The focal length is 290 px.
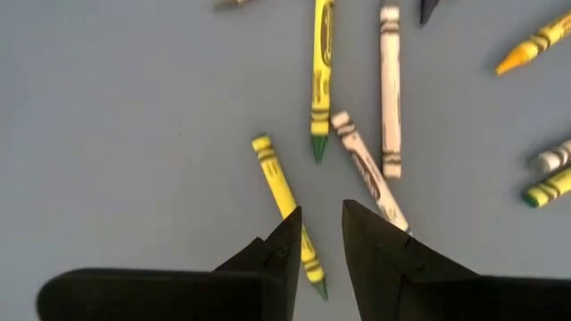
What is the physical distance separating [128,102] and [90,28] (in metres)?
0.040

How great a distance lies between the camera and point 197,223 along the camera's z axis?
0.505ft

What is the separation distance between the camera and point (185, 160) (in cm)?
14.9

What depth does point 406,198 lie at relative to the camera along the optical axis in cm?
14.8

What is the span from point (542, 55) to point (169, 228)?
0.674ft

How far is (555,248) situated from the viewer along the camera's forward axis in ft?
0.491

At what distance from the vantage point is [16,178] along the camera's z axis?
15.4 cm

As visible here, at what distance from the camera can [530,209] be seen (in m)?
0.147

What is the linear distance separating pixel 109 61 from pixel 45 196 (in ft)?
0.267

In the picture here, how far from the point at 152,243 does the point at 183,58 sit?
9.9 centimetres

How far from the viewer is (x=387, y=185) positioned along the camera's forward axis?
147mm

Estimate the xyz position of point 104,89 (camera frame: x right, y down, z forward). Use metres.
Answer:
(-0.093, -0.038, 0.145)

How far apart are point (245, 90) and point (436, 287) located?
0.396ft

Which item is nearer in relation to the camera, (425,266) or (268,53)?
(425,266)

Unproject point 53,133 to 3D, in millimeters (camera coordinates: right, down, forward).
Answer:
(-122, -16, 149)

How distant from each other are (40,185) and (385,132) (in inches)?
7.19

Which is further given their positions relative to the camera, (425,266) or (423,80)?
(423,80)

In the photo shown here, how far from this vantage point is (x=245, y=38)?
0.458 ft

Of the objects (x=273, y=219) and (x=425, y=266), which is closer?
(x=425, y=266)

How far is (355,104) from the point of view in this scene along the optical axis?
14.2cm

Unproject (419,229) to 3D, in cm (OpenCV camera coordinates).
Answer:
(6.9, 3.4, 15.0)
